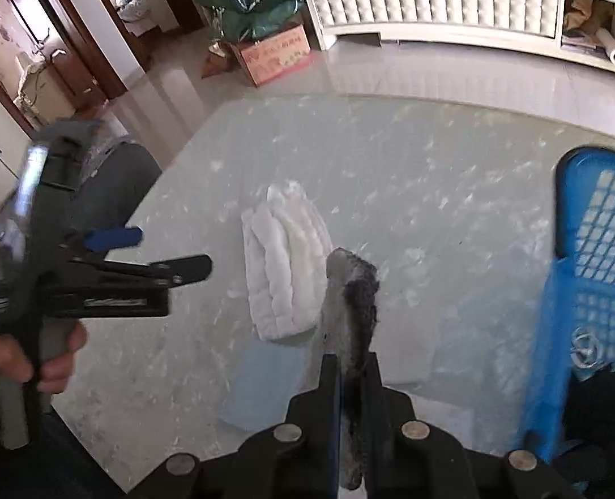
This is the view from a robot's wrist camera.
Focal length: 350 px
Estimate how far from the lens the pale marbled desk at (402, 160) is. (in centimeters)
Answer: It's roughly 36.2 cm from the lens.
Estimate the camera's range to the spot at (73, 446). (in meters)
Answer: About 0.286 m from the camera.
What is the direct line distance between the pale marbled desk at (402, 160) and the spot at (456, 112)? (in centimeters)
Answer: ~11.4 cm
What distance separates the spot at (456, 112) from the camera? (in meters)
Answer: Its depth is about 0.386 m.
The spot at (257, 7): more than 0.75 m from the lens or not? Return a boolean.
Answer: True
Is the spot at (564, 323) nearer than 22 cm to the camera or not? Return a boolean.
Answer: True
